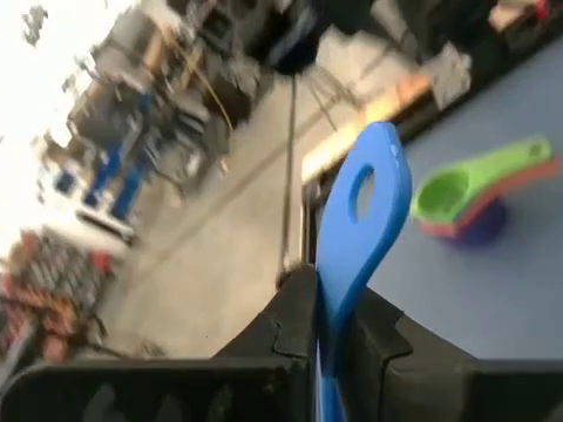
Could you check which is nearer to the camera, the surface at x=265, y=236 or the surface at x=65, y=120?
[1] the surface at x=265, y=236
[2] the surface at x=65, y=120
Answer: [1] the surface at x=265, y=236
How far does the camera sit from the surface at x=208, y=374 (cm)?
Answer: 4 centimeters.
depth check: the surface at x=170, y=259 vs the surface at x=543, y=250, which is farther
[1] the surface at x=543, y=250
[2] the surface at x=170, y=259
Answer: [2] the surface at x=170, y=259
How much more distant from the viewpoint is the surface at x=88, y=348 than the surface at x=547, y=74?
[1] 117 centimeters
[2] 177 centimeters
[3] 405 centimeters
[4] 268 centimeters
Answer: [4] 268 centimeters
Now find how far the surface at x=547, y=74 is from the surface at x=208, y=374.
[1] 92 centimeters
[2] 56 centimeters
Answer: [2] 56 centimeters
